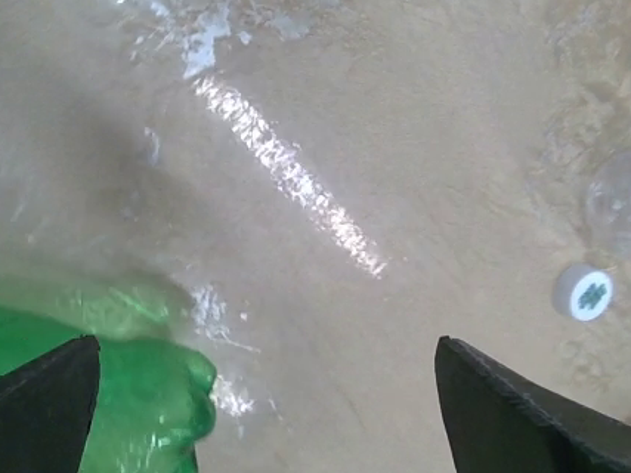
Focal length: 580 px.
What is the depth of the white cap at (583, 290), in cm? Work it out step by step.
True size ≈ 2.8 cm
Edge pixels: (572, 317), (593, 268)
Size in pixels = √((593 − 572)² + (317 − 268)²) = 53 px
Distance from the camera = focal length × true size ÷ size in pixels = 580 × 2.8 ÷ 53 = 30.6 cm
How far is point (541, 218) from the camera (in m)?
0.30
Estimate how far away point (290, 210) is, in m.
0.25
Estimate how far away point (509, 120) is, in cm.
27.5
